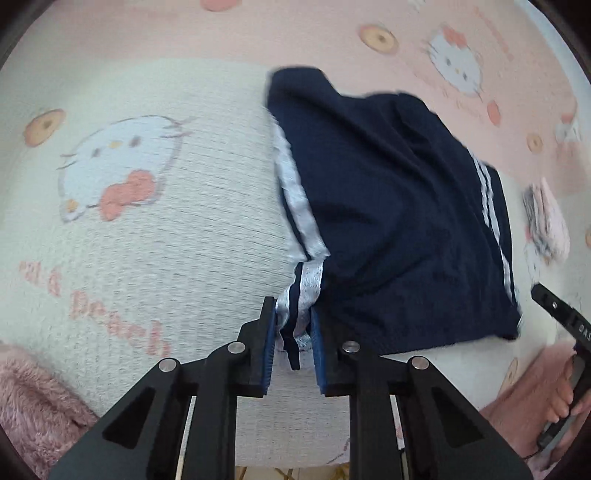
sensor-to-cartoon-cat bedspread at <147, 258> distance:
0.132 m.
sensor-to-point <149, 390> distance:
0.052 m.
sensor-to-point <227, 185> distance:
0.160 m.
sensor-to-point <386, 221> distance:
0.155 m.
sensor-to-point <306, 207> distance:
0.153 m.
sensor-to-point <334, 203> distance:
0.152 m.
camera depth of point <178, 170>:
0.155 m.
camera depth of point <182, 202>:
0.149 m.
